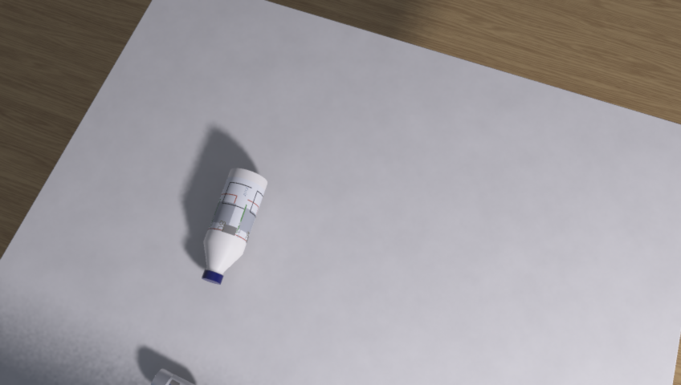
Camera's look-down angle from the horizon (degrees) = 70
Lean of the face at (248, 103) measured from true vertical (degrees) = 90
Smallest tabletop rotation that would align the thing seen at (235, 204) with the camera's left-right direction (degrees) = 74
